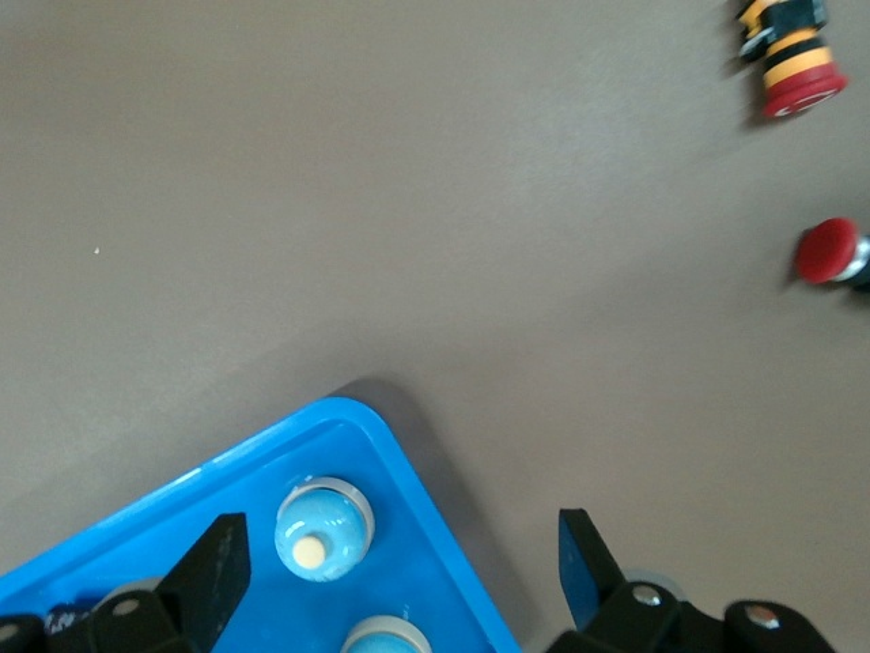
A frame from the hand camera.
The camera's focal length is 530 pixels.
**Question:** the bells, width
Measure in centimeters.
**Answer:** 6.3 cm wide.

**Question:** How far does the camera sit from the bells? Measure in centimeters.
**Answer:** About 32.3 cm from the camera.

